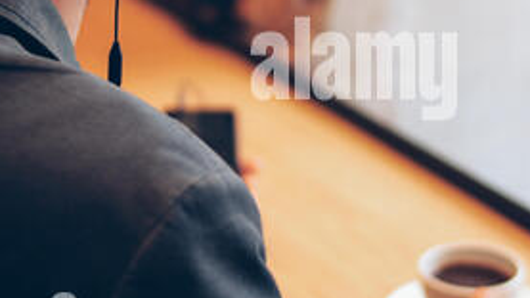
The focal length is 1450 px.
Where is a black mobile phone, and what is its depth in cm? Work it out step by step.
Position in the image: (213, 130)
Edge pixels: (169, 111), (238, 169)
Span in the image = sqrt((238 - 169)^2 + (169 - 111)^2) = 90 px
Actual span ≈ 8.4 cm
Depth = focal length * actual span / span in the image = 1450 * 8.4 / 90 = 135.3 cm
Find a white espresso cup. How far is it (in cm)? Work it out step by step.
Position in the image: (465, 279)
Edge pixels: (425, 295), (521, 262)
Span in the image = sqrt((521 - 425)^2 + (295 - 262)^2) = 102 px
Actual span ≈ 7.9 cm
Depth = focal length * actual span / span in the image = 1450 * 7.9 / 102 = 112.3 cm
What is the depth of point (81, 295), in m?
0.824
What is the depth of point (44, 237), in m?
0.821
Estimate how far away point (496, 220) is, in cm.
134.6
